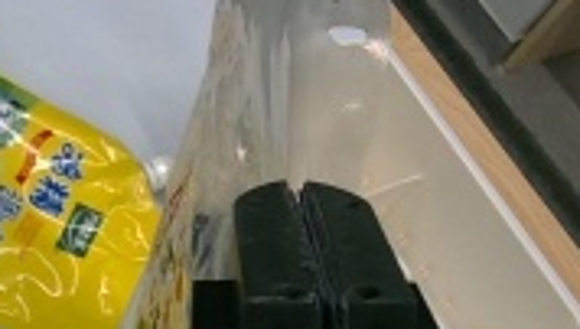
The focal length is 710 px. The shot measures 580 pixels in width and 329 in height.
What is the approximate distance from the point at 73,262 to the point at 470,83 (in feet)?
4.599

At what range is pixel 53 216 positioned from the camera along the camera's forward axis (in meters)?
0.410

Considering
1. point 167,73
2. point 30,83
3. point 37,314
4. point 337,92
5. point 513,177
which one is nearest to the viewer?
point 337,92

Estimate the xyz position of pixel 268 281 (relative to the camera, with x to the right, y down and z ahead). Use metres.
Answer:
(-0.003, 0.014, 0.082)

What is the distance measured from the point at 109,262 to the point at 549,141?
142.6 cm

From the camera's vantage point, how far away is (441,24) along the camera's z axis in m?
1.766

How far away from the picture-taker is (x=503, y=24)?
1695 mm

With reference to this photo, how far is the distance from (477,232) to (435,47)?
1316 millimetres

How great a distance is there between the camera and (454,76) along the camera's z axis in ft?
5.442

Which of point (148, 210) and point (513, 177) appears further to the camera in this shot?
point (513, 177)

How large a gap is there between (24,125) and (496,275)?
301mm

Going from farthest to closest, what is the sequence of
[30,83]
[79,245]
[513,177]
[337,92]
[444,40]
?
[444,40] → [513,177] → [30,83] → [79,245] → [337,92]

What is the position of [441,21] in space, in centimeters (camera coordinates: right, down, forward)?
(36.4, -34.7, 177.4)

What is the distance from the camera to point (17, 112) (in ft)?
1.379

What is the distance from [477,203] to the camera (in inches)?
17.21

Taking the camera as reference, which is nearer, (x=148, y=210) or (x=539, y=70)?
(x=148, y=210)

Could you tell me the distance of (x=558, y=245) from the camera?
1.939ft

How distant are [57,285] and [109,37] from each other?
8.06 inches

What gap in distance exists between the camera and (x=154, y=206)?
0.436 metres

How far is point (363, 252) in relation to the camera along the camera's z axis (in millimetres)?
90

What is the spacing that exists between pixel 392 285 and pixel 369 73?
0.196 feet

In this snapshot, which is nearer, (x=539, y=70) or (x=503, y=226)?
(x=503, y=226)

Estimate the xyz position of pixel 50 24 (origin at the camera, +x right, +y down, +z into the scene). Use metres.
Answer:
(-0.172, -0.100, 0.500)
